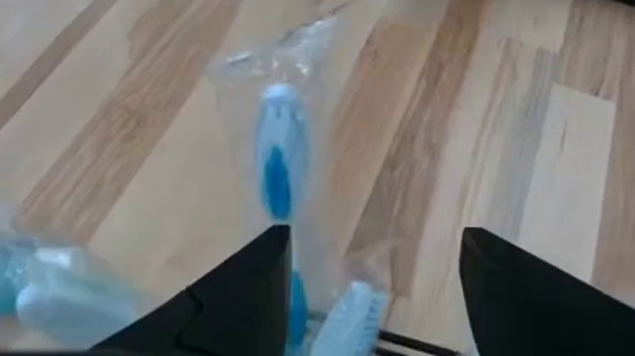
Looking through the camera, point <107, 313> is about 265 mm away.
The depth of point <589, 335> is 63 mm.
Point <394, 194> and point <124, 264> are 155 mm apart.
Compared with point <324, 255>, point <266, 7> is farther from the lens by 89 mm.
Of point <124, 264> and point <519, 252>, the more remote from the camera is point <124, 264>.
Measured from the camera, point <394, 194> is 310 mm away.
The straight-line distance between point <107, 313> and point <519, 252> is 230 mm.
